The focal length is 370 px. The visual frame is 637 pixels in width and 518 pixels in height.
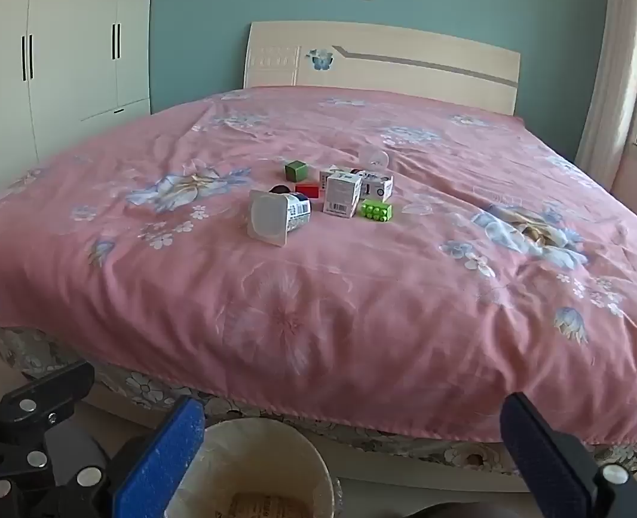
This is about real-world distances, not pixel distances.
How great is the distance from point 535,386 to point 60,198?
0.875m

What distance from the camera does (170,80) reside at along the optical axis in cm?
252.2

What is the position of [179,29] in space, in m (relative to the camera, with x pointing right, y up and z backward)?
(-1.100, 1.787, -2.285)

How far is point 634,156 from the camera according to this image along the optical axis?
4.711ft

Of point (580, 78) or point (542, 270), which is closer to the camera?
point (542, 270)

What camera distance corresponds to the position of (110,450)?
0.721 metres

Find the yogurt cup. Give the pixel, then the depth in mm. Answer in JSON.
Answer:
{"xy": [276, 216], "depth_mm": 449}

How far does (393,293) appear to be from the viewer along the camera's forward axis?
0.394 meters

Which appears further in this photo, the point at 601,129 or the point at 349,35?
the point at 349,35

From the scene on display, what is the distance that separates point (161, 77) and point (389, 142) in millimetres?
2410

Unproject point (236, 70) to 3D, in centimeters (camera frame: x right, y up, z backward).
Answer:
(-62.2, 138.9, -240.4)

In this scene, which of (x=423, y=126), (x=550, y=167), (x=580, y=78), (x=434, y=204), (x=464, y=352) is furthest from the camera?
(x=580, y=78)

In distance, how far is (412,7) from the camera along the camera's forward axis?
192.6 centimetres

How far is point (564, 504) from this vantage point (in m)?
0.058

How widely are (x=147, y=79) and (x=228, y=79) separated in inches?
29.01

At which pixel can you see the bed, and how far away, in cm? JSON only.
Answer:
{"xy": [416, 325], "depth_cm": 37.4}

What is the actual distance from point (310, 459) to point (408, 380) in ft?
0.791

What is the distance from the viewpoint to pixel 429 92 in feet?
6.998

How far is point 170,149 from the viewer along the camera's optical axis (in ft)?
2.904
